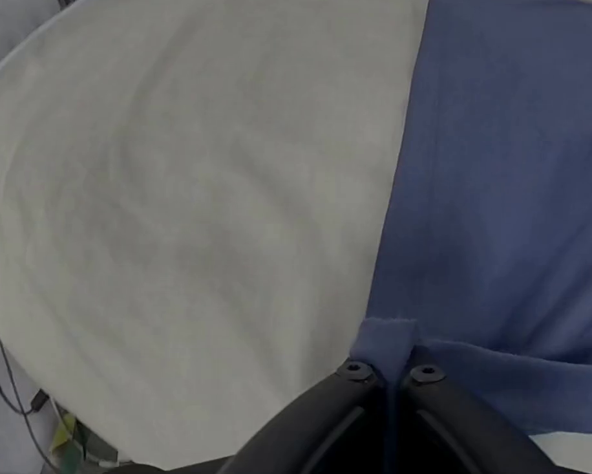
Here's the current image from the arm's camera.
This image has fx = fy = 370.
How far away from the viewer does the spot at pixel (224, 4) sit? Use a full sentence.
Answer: As far as I can tell, the spot at pixel (224, 4) is 359 mm from the camera.
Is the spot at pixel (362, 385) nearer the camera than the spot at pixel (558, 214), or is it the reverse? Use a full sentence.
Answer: Comparing the spot at pixel (362, 385) and the spot at pixel (558, 214), the smaller distance from the camera belongs to the spot at pixel (362, 385).
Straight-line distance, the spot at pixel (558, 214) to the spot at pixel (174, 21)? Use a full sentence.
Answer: The distance from the spot at pixel (558, 214) to the spot at pixel (174, 21) is 412 mm.
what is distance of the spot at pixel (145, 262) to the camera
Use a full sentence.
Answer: The distance from the camera to the spot at pixel (145, 262) comes out to 191 mm.
